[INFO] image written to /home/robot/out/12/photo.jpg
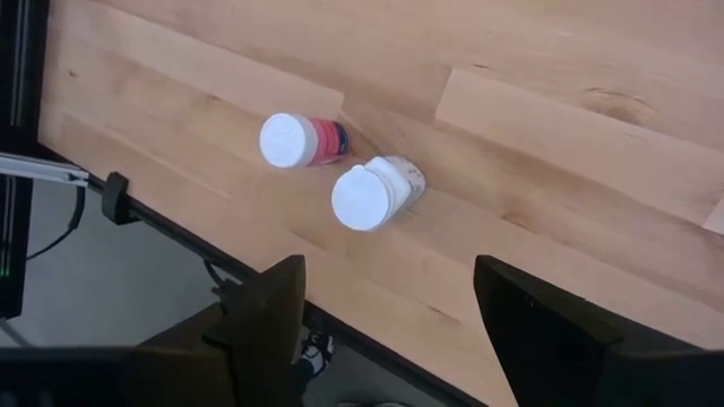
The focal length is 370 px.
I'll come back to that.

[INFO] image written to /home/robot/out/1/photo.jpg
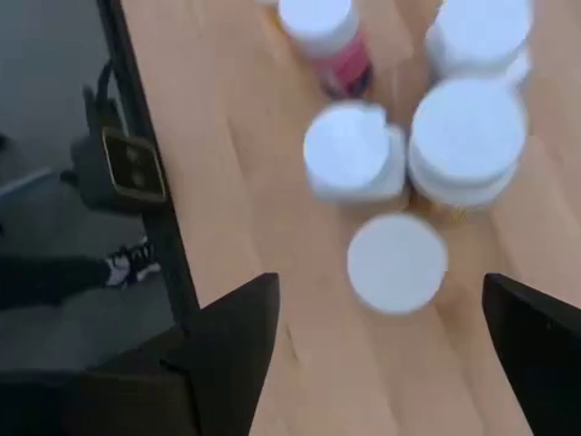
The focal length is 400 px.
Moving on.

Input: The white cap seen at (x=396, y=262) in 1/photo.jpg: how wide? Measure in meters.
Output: 0.045 m
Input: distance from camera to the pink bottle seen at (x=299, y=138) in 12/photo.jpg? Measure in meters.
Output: 0.251 m
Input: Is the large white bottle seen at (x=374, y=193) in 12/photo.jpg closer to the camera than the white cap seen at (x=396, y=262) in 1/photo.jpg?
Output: no
